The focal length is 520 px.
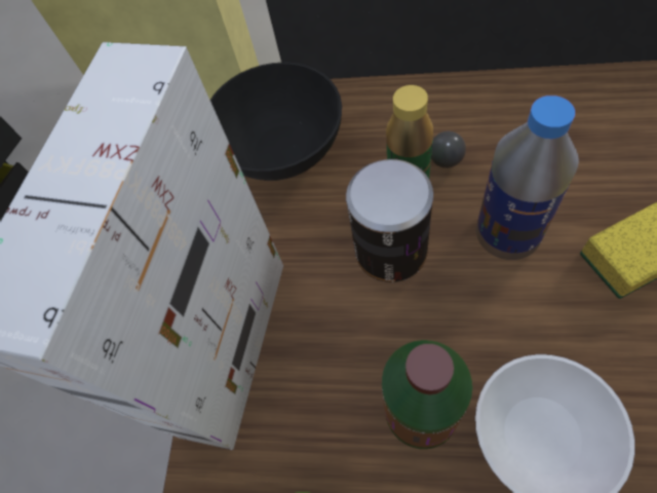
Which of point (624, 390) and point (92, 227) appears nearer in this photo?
point (92, 227)

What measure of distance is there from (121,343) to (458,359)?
0.225 metres

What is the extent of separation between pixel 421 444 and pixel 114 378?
0.836 ft

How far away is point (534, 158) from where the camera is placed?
1.308ft

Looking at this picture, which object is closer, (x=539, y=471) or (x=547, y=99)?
(x=547, y=99)

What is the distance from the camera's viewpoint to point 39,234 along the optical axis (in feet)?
0.803

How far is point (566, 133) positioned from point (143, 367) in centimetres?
33.1

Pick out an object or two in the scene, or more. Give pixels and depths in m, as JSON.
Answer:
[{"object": "can", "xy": [390, 219], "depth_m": 0.429}, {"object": "bowl", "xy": [278, 118], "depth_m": 0.635}, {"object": "bottle", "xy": [528, 181], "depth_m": 0.409}, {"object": "ball", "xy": [448, 149], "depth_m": 0.547}]

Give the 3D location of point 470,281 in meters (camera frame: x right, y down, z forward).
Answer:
(0.140, 0.035, 0.512)

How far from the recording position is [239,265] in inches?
16.60

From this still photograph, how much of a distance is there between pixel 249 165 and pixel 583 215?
364 mm

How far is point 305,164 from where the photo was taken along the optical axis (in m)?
0.541

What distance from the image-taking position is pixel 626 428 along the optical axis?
15.77 inches

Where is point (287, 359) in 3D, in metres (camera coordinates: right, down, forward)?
(-0.039, 0.108, 0.497)

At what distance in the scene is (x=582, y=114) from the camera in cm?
59.1

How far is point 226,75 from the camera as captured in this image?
5.387ft

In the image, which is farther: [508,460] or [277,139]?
[277,139]

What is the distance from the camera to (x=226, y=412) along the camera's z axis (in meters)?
0.434
